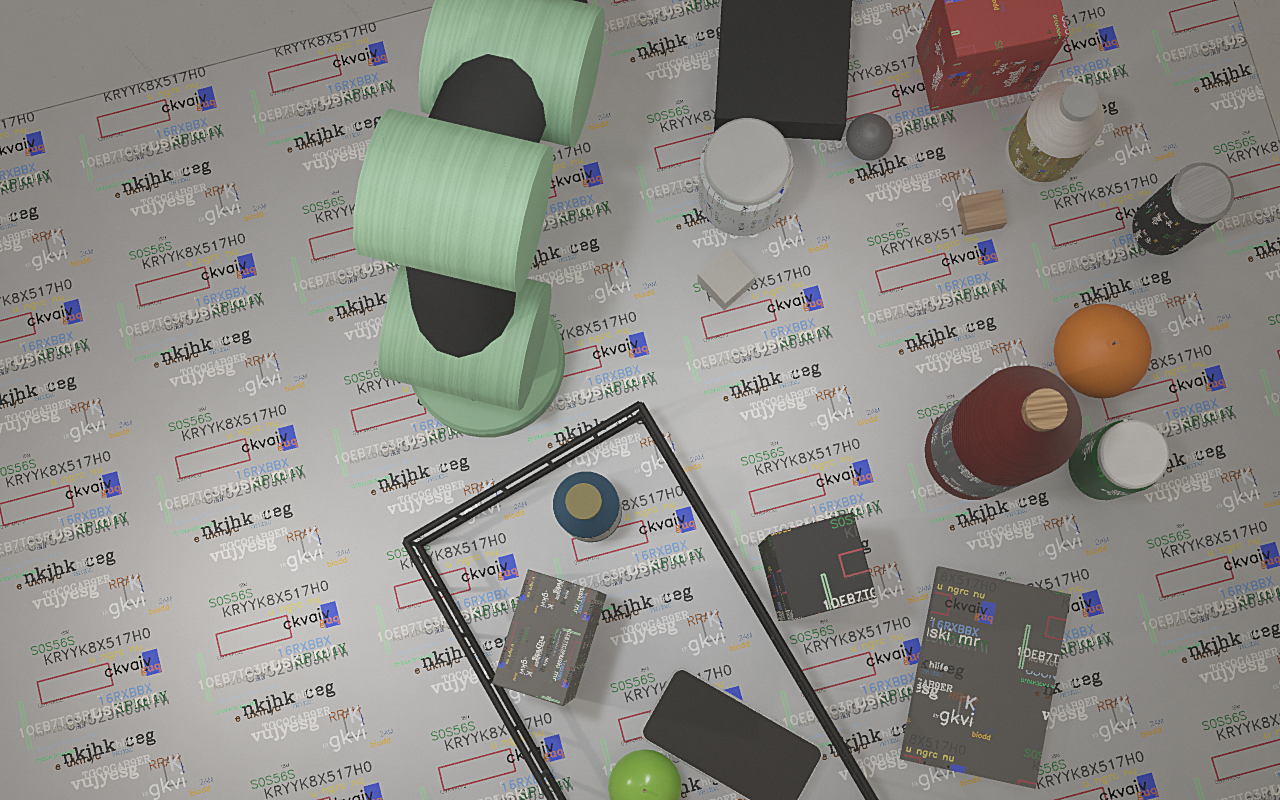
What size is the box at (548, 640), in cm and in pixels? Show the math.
True size ≈ 9.5 cm
Endpoints: (532, 695), (567, 581)
Size in pixels = √((567 − 532)² + (695 − 581)²) = 119 px
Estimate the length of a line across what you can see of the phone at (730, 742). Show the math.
True size ≈ 15.1 cm
Endpoints: (657, 700), (806, 786)
Size in pixels = √((806 − 657)² + (786 − 700)²) = 172 px
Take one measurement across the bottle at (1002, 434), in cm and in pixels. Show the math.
True size ≈ 8.3 cm
Endpoints: (978, 385), (1026, 482)
Size in pixels = √((1026 − 978)² + (482 − 385)²) = 108 px
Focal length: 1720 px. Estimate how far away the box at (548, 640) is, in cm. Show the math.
Depth = focal length × true size / size in pixels = 1720 × 9.5 / 119 = 137.3 cm
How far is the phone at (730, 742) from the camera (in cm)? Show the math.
Depth = focal length × true size / size in pixels = 1720 × 15.1 / 172 = 151.0 cm
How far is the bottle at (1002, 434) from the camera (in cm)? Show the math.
Depth = focal length × true size / size in pixels = 1720 × 8.3 / 108 = 132.2 cm
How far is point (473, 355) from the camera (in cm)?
136.2
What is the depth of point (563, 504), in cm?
145.4
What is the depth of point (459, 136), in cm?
119.4
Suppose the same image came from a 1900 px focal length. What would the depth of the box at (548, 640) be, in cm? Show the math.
Depth = focal length × true size / size in pixels = 1900 × 9.5 / 119 = 151.7 cm
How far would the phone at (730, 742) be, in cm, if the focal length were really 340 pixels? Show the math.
Depth = focal length × true size / size in pixels = 340 × 15.1 / 172 = 29.8 cm
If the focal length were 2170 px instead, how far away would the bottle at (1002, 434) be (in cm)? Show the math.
Depth = focal length × true size / size in pixels = 2170 × 8.3 / 108 = 166.8 cm
